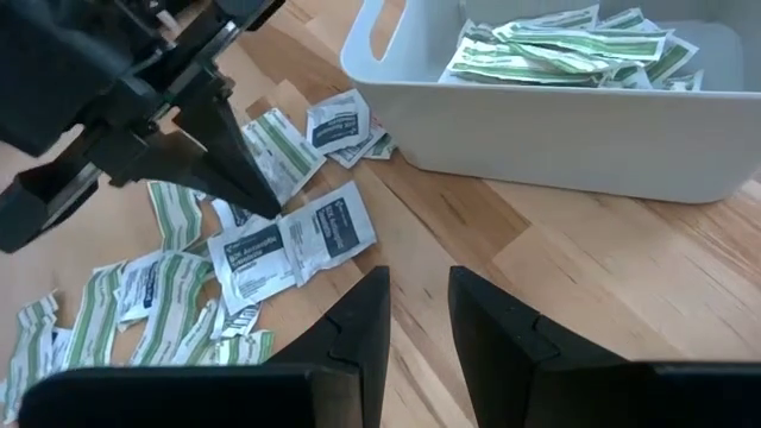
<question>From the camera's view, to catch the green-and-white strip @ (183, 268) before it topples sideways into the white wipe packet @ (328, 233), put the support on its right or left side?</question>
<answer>Right.</answer>
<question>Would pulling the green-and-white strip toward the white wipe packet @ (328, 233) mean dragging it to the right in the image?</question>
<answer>Yes.</answer>
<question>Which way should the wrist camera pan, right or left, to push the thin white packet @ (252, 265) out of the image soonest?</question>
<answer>Right.</answer>
